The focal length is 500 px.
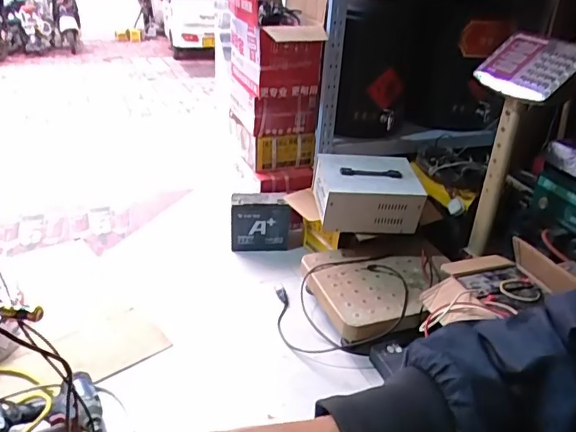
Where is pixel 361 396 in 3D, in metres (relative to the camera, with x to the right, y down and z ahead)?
(0.048, 0.118, 0.325)

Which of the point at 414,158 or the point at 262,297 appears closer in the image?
the point at 262,297

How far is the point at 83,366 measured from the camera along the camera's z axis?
42.88 inches

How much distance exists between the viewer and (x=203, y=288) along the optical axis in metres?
1.378

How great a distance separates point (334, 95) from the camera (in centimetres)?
142.4

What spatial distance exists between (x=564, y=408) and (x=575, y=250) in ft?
3.820

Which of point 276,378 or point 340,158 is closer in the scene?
point 276,378

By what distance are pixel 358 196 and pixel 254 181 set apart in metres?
0.423

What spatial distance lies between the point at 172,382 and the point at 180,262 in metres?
0.454

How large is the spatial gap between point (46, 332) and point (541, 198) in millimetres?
1326

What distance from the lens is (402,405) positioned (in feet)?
1.012

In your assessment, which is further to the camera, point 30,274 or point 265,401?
point 30,274

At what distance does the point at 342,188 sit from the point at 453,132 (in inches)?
24.77

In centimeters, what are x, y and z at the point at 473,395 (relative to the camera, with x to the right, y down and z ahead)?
(11.0, 10.7, 29.7)

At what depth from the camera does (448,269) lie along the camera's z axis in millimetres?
1163

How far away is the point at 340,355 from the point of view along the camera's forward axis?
116.3cm

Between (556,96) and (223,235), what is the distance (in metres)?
0.999

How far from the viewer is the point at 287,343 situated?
1208mm

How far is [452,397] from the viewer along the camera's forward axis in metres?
0.300

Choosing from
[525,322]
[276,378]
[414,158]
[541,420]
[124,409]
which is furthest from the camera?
[414,158]

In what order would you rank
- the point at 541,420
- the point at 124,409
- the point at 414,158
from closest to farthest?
the point at 541,420, the point at 124,409, the point at 414,158

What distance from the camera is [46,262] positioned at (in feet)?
4.428

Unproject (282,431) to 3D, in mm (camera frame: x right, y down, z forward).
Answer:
(-3, 127, 293)
